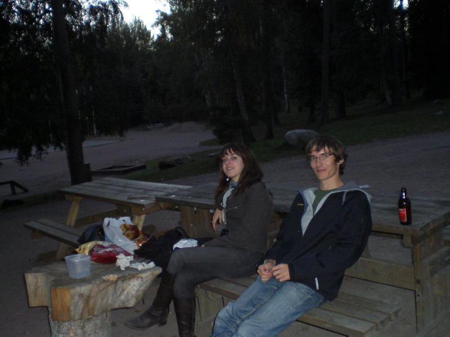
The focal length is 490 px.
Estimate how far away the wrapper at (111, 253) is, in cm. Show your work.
Endpoints: (92, 246), (131, 254)
Physical size ≈ 27.5 cm
Size in pixels = √((131 − 92)² + (254 − 246)²) = 40 px
Depth = focal length × physical size / size in pixels = 490 × 27.5 / 40 = 336.9 cm
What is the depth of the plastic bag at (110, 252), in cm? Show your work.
Endpoints: (92, 247), (131, 255)
Physical size ≈ 27.6 cm
Size in pixels = √((131 − 92)² + (255 − 247)²) = 40 px
Depth = focal length × physical size / size in pixels = 490 × 27.6 / 40 = 338.1 cm
